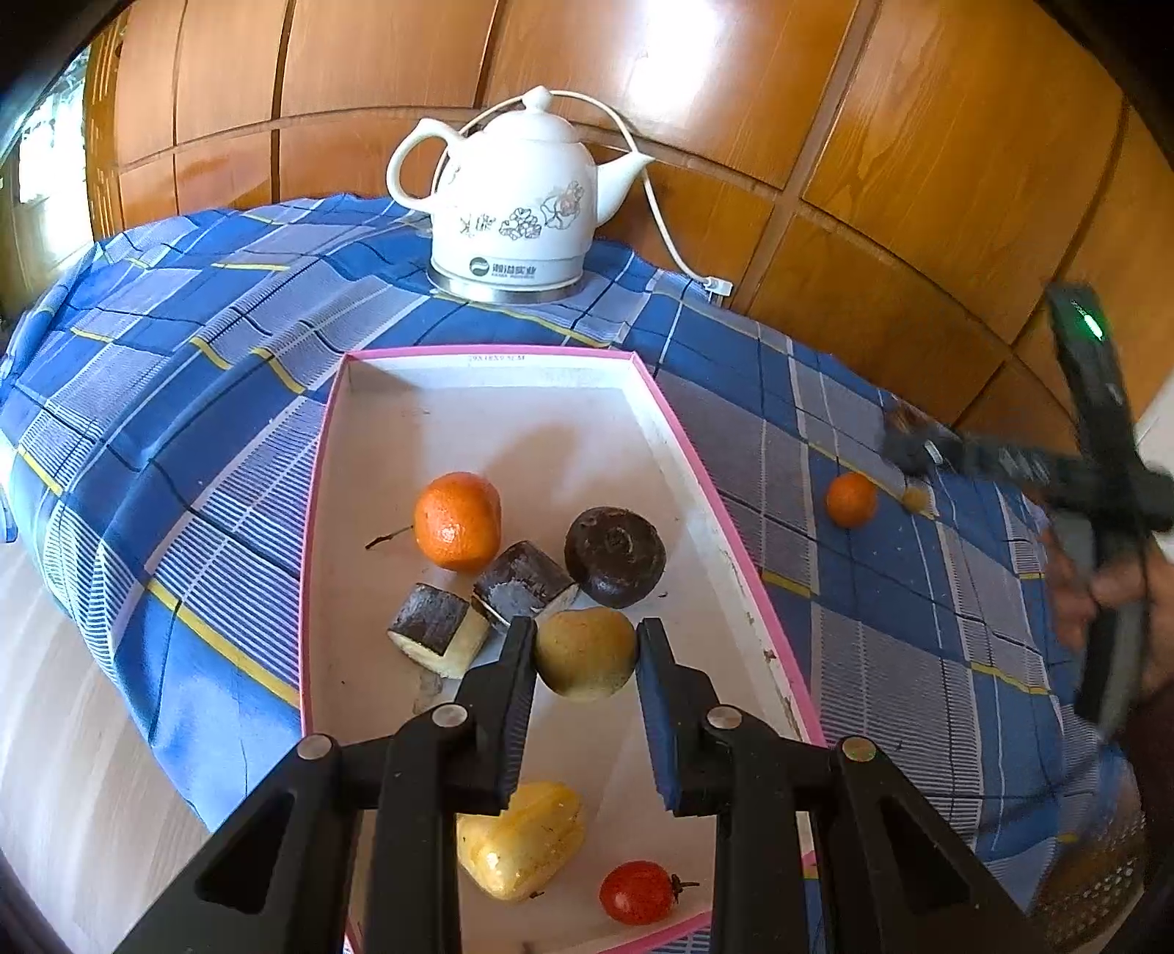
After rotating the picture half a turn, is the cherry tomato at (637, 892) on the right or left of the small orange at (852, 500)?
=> right
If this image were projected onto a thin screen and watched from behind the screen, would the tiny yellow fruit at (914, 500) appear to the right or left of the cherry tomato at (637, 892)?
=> left
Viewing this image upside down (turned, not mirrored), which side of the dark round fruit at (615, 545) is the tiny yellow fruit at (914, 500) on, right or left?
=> left
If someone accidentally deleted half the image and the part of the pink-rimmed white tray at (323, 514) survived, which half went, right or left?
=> right
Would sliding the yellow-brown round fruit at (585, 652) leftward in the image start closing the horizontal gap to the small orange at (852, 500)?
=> no
